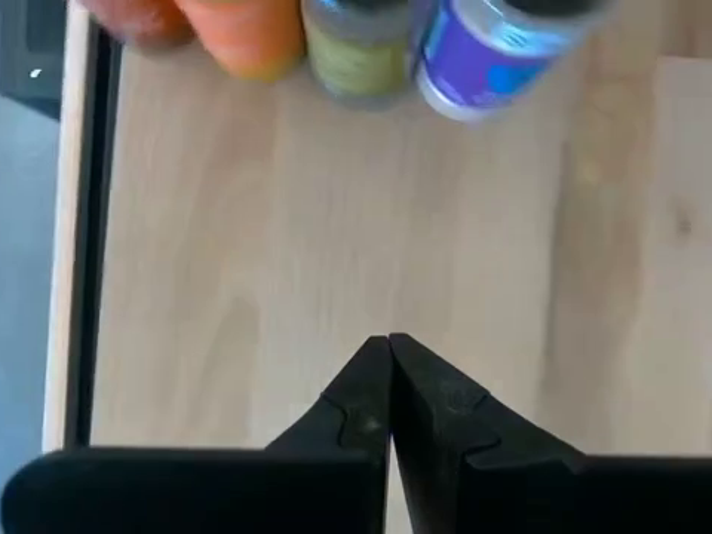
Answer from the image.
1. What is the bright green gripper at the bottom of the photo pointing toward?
The gripper is black, not green.
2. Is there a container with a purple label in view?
Yes, a container with a purple label is near the top.
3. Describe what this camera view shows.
A black two-fingered gripper reaches in from the bottom over a pale wooden surface. Several colorful containers are lined up along the top, partly cut off by the frame. A dark strip and a bluish-grey area run along the left side.
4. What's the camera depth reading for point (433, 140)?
21.0 centimetres
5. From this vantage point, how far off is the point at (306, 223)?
20.8 centimetres
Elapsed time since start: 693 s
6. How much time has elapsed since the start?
693 seconds have elapsed since the start.
